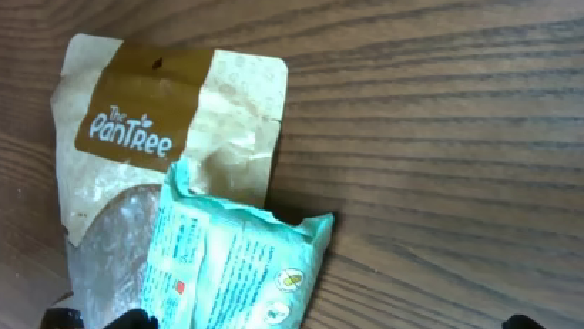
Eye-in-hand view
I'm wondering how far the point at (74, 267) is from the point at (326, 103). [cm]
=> I get 16.8 centimeters.
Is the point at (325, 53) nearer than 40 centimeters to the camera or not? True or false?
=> true
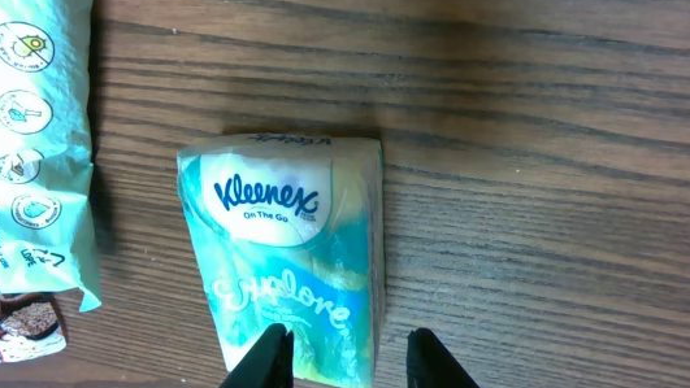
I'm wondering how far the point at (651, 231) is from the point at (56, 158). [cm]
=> I get 18.0 centimeters.
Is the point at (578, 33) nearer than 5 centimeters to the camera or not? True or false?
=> false
